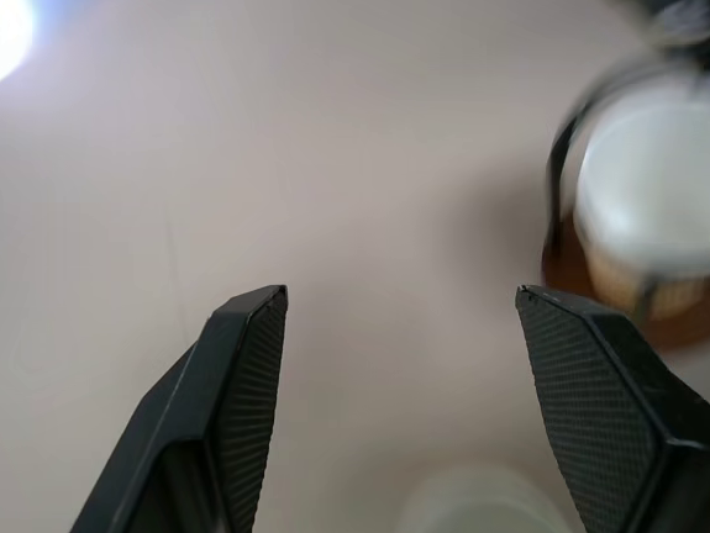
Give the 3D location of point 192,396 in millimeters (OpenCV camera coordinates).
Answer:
(-21, 17, 64)

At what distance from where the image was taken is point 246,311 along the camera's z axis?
0.255 ft

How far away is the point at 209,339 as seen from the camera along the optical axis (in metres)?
0.07

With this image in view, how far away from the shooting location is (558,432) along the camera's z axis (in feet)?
0.28

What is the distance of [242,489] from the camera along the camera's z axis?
69 millimetres

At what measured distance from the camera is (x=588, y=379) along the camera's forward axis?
0.07 m

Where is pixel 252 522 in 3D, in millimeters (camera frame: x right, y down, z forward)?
(-16, 40, 74)

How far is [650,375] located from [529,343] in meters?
0.04

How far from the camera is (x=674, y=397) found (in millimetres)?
62

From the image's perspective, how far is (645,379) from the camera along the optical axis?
0.212 feet

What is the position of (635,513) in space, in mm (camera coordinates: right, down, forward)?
(37, 32, 63)

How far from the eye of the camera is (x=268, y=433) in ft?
0.26

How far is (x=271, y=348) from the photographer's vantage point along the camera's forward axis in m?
0.09
